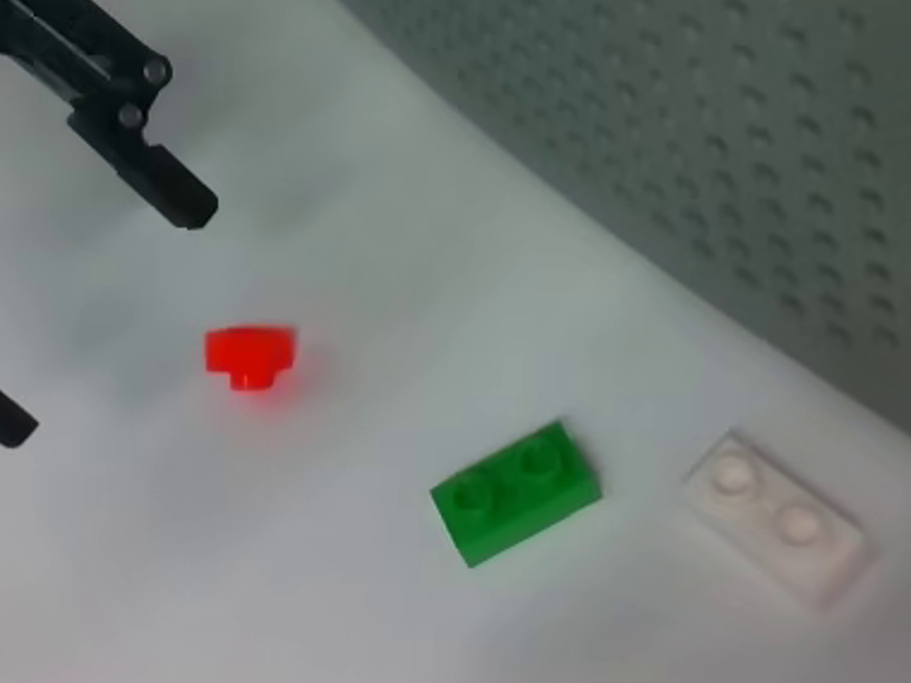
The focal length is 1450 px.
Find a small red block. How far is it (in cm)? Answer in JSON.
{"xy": [248, 358], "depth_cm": 33.5}
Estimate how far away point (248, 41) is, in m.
0.408
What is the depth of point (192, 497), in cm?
33.1
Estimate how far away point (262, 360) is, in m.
0.334
